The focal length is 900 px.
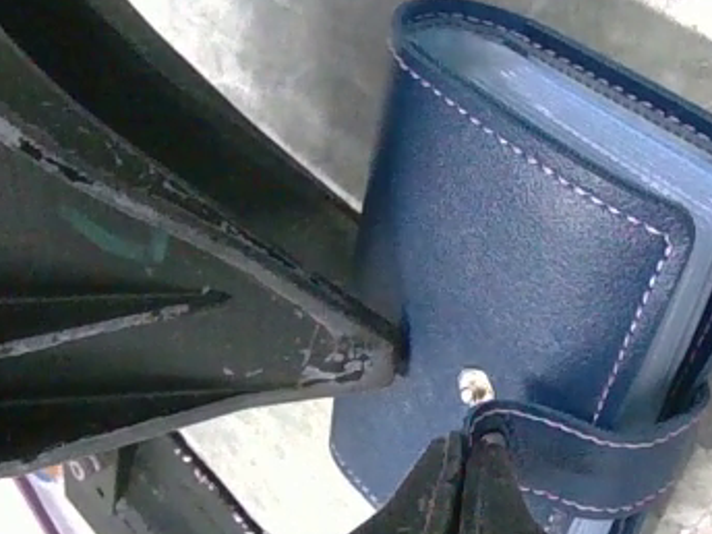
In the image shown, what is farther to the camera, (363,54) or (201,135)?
(363,54)

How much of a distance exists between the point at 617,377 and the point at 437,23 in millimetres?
67

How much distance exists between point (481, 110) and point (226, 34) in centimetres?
11.0

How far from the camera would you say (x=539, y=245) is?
5.45 inches

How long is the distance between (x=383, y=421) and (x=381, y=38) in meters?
0.079

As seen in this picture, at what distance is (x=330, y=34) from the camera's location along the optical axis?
204mm

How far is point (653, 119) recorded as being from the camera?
0.142 metres

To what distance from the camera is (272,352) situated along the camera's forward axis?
16.8 cm

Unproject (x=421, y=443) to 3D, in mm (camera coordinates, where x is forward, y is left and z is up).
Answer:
(177, -13, -35)

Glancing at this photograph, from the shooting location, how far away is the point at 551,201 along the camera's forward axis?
0.134 m

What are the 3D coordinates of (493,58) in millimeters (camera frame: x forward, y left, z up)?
(152, -24, 35)

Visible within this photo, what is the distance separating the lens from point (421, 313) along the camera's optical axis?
0.545ft

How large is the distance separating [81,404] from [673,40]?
0.393 feet

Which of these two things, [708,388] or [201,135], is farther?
[201,135]

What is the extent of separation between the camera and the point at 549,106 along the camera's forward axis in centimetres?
14.4

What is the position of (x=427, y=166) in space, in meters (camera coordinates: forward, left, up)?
(0.153, -0.013, 0.017)

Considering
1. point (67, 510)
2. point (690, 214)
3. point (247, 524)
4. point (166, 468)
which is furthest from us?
point (67, 510)

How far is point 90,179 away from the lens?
0.140 metres

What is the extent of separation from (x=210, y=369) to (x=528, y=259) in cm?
6.3

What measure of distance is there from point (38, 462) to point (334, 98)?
0.100 m

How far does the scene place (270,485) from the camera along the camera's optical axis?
12.07 inches

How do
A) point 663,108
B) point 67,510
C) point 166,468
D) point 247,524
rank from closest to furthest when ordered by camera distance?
1. point 663,108
2. point 247,524
3. point 166,468
4. point 67,510

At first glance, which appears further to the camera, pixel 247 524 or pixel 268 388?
pixel 247 524
